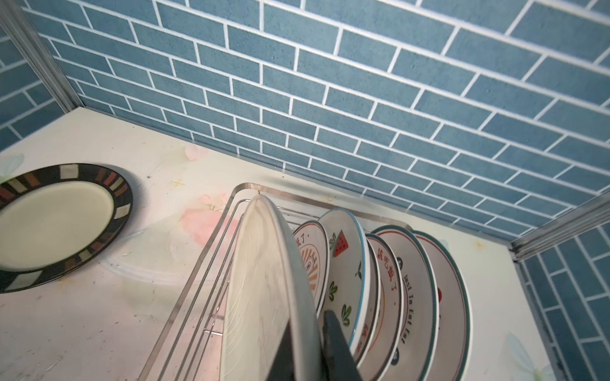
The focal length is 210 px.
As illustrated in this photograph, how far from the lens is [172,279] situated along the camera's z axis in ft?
1.160

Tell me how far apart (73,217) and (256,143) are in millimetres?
360

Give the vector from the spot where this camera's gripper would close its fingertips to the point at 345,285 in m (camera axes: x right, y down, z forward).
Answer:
(0.040, 0.038, 0.142)

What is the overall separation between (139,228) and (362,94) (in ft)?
1.532

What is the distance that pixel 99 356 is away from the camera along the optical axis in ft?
0.930

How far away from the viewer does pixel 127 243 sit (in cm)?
37.2

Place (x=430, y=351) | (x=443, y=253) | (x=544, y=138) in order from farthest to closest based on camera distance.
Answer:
(x=544, y=138), (x=443, y=253), (x=430, y=351)

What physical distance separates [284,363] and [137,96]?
66.0cm

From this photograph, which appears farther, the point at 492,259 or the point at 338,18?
the point at 492,259

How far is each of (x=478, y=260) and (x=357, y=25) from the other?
1.705ft

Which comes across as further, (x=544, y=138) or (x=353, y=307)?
(x=544, y=138)

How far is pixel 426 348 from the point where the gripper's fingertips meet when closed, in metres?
0.163

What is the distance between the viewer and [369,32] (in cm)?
32.3

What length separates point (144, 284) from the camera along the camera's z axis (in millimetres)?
341

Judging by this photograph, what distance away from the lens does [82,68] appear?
48.7 cm

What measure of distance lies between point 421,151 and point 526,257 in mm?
413

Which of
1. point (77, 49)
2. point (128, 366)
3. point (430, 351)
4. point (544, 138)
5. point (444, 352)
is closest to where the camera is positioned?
point (430, 351)

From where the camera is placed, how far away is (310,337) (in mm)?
71

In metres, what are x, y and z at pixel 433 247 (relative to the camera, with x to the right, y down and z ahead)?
(0.147, 0.053, 0.256)

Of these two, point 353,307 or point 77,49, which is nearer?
point 353,307

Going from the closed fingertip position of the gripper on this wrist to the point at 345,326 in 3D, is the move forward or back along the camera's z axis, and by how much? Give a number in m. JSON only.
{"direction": "forward", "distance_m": 0.113}

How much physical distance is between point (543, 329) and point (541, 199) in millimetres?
274

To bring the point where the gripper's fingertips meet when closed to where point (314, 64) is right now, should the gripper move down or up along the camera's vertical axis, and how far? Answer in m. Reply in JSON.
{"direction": "up", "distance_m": 0.270}

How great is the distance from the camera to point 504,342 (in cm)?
39.6

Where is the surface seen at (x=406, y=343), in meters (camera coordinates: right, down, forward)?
(0.102, 0.144, 0.229)

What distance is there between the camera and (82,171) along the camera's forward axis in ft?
1.343

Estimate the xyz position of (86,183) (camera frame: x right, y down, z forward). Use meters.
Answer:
(-0.428, -0.030, 0.408)
